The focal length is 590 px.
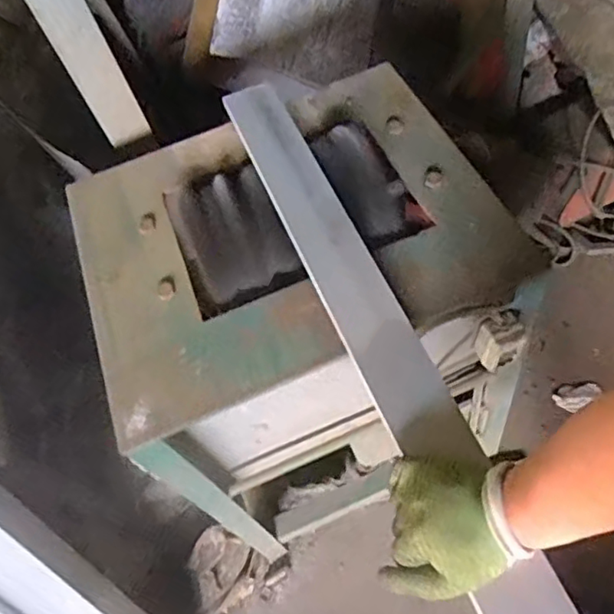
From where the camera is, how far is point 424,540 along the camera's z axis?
21.38 inches

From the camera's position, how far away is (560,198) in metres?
1.591

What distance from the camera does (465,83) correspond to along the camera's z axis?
167.2 cm

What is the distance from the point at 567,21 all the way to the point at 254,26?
80.3 cm

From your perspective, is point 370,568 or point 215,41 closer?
point 370,568

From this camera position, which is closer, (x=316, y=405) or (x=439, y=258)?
(x=439, y=258)

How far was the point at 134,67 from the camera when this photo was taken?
6.524 feet

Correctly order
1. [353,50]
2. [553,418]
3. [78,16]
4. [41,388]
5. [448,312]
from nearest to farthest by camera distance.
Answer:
[448,312] < [78,16] < [41,388] < [553,418] < [353,50]

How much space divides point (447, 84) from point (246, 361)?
1.277 m

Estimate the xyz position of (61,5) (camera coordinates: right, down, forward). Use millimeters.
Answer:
(-377, -464, 900)

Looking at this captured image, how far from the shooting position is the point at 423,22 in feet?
5.210

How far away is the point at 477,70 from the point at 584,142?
394 mm

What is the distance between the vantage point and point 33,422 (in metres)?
1.206

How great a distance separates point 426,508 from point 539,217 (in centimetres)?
127.2

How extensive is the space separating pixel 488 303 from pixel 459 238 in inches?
3.96

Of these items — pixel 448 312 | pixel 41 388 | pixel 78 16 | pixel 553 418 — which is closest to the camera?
pixel 448 312

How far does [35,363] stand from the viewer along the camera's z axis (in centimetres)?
121.6

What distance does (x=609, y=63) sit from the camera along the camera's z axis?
138.5 centimetres

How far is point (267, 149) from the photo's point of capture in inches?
33.45

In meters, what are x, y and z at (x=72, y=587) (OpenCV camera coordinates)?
(-0.360, 0.431, 0.929)

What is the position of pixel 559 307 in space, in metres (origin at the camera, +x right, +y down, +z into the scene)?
(0.633, 0.001, 1.448)

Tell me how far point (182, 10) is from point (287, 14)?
65.4 cm
